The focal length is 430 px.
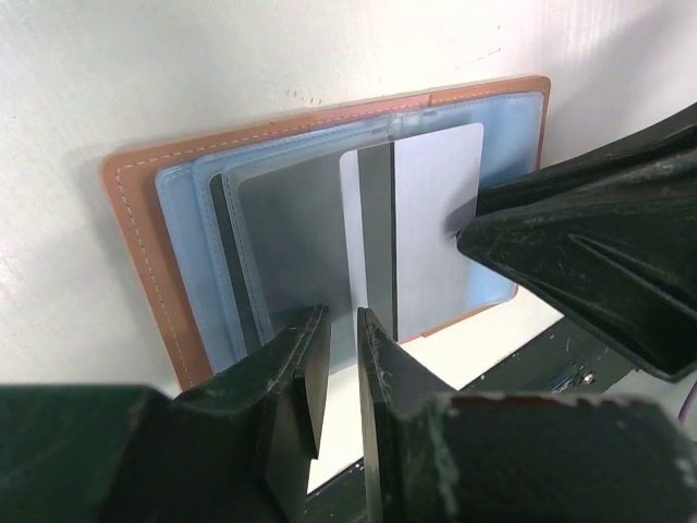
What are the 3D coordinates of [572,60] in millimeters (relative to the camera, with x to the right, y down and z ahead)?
(89, -77, 167)

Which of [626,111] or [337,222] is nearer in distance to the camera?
[337,222]

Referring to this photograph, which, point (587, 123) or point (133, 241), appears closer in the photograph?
point (133, 241)

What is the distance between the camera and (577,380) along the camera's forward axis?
306mm

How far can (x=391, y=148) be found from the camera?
0.138 metres

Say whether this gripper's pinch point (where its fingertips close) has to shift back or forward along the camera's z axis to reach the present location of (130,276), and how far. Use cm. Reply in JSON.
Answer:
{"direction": "back", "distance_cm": 2.6}

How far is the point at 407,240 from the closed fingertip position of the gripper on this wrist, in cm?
3.7

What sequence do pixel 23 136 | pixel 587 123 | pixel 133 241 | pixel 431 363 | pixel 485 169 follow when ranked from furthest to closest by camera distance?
1. pixel 431 363
2. pixel 587 123
3. pixel 485 169
4. pixel 133 241
5. pixel 23 136

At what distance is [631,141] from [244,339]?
0.480 ft

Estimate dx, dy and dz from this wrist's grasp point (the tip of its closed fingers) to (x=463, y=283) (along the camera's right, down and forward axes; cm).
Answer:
(5.6, -0.5, 3.5)

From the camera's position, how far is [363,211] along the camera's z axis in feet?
0.474

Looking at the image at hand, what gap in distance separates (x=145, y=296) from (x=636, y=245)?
14.5 cm

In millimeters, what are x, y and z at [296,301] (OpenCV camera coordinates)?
(-17, 15, 149)

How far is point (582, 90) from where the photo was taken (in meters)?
0.177

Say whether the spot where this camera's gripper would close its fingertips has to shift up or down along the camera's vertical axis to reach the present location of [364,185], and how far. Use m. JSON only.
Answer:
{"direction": "up", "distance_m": 0.040}

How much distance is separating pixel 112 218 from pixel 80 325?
1.35 inches

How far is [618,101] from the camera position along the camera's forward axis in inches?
7.54

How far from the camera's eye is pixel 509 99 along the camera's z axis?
15.5cm

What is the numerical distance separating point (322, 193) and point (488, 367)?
0.166 metres

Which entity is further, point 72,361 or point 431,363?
point 431,363

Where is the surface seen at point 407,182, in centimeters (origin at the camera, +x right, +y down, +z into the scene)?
(2.1, -2.6, 14.6)

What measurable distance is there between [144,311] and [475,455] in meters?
0.121

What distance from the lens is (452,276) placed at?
0.178 metres

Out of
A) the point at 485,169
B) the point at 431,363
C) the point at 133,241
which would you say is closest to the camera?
the point at 133,241

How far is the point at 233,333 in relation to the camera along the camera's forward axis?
0.143 m

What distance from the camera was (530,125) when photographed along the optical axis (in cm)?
16.4

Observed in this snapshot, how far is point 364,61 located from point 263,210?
0.053 m
